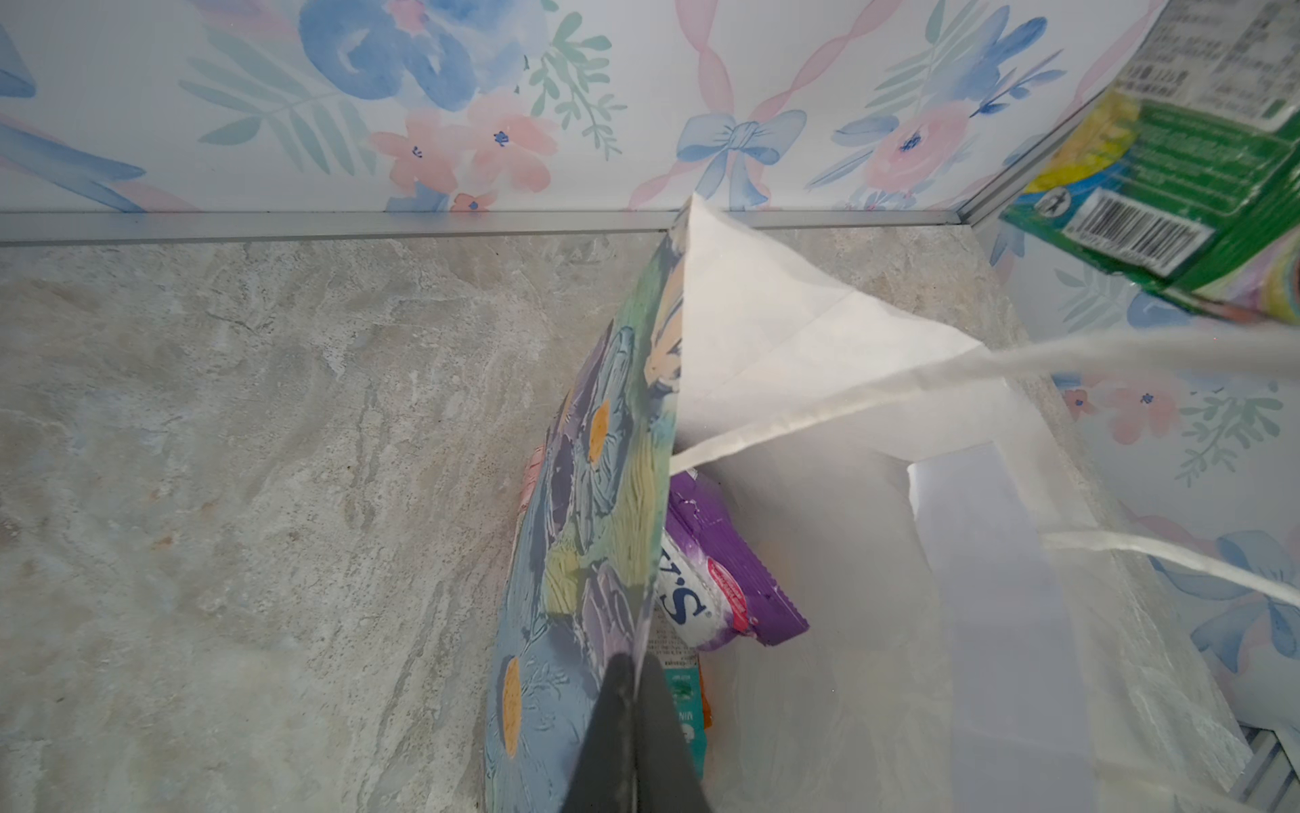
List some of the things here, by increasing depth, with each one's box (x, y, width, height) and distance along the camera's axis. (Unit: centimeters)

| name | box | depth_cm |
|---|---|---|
| purple snack packet | [657, 470, 151, 180] | 19.4 |
| green snack packet | [648, 608, 59, 171] | 28.6 |

